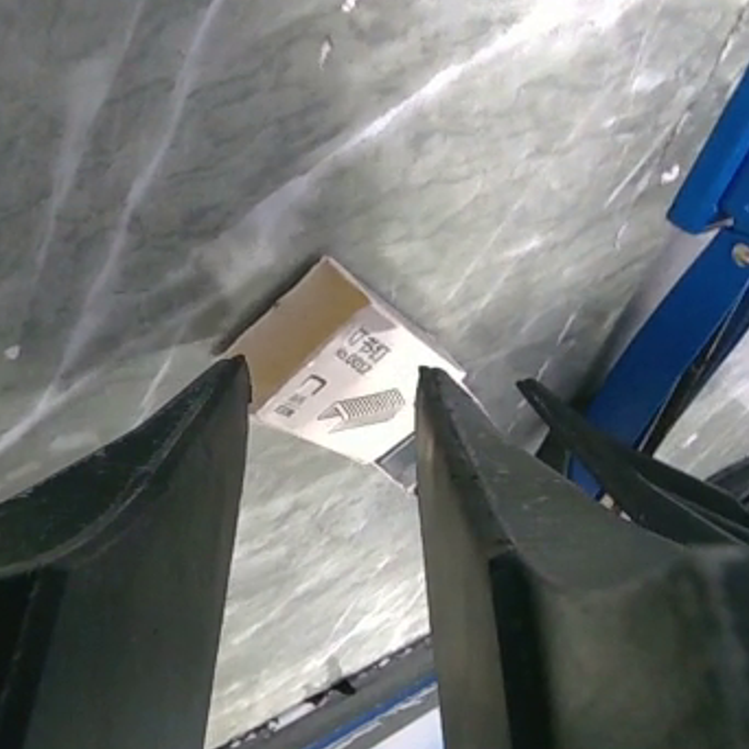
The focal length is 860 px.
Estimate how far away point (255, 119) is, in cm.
13.1
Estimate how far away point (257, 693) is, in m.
0.311
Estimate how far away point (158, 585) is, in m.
0.087
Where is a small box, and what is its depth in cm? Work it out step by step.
Location: (331, 355)
Opposite edges: (285, 431), (392, 309)
Size in the image = √((392 − 285)² + (431 − 309)²) = 162 px
Actual size ≈ 3.1 cm
Distance from the camera = focal length × actual size ÷ size in the image = 860 × 3.1 ÷ 162 = 16.5 cm
